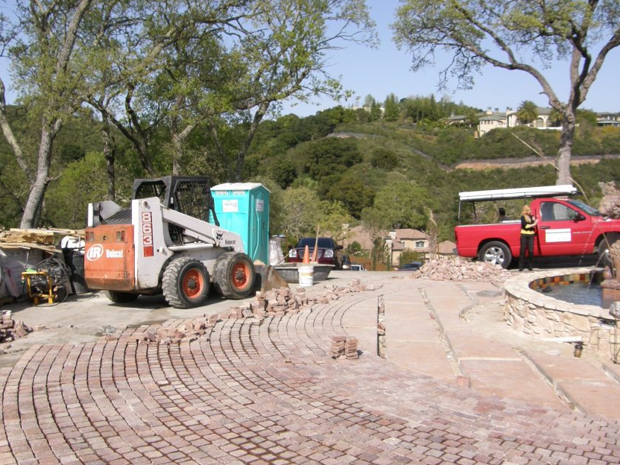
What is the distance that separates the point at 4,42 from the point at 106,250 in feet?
47.7

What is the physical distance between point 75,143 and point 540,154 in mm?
29465

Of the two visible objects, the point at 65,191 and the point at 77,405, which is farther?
the point at 65,191

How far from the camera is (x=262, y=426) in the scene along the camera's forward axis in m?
4.72

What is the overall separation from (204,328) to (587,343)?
199 inches

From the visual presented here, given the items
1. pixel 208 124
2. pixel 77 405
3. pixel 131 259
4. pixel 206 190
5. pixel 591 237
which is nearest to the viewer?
pixel 77 405

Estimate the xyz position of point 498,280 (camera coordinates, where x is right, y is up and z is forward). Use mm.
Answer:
(4484, -1145, 13775)

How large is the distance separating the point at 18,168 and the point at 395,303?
20.7 meters

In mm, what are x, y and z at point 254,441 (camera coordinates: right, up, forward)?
(-424, -1597, 4417)

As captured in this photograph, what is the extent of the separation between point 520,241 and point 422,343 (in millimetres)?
7916

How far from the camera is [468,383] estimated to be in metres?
5.84

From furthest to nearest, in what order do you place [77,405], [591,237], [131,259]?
[591,237]
[131,259]
[77,405]

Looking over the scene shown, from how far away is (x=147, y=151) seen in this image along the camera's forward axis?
23.2m

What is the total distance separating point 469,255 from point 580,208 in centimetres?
296

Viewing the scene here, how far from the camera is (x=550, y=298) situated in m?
7.86

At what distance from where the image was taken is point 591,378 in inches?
234

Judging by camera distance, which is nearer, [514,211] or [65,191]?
[65,191]

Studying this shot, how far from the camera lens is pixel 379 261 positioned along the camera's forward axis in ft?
154

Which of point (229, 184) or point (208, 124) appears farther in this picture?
point (208, 124)

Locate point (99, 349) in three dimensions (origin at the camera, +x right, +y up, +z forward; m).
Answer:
(-2.63, -1.46, 7.19)

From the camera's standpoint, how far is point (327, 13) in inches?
914

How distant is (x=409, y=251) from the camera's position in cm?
6476

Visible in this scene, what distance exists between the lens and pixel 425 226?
74638 mm
